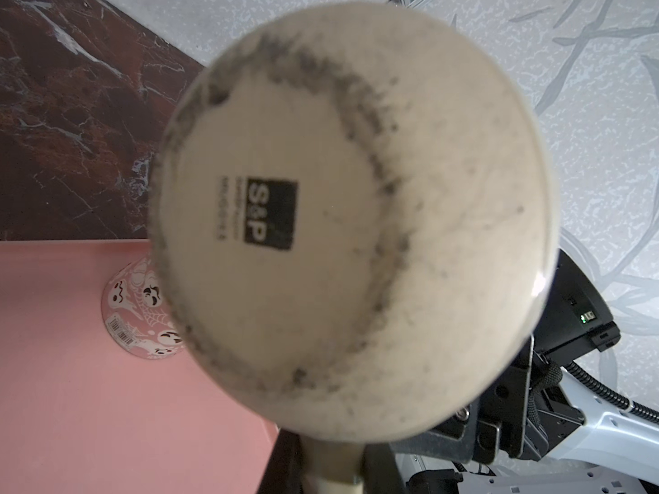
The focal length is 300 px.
Q: Relative to the round patterned disc, does the gripper go toward or away from it when sliding slightly left in the camera's view?
A. toward
B. away from
A: A
Q: If a laser pointer held at the round patterned disc put its dot on the handle, in which direction across the image was it shining, right or left?
A. right
B. left
A: A
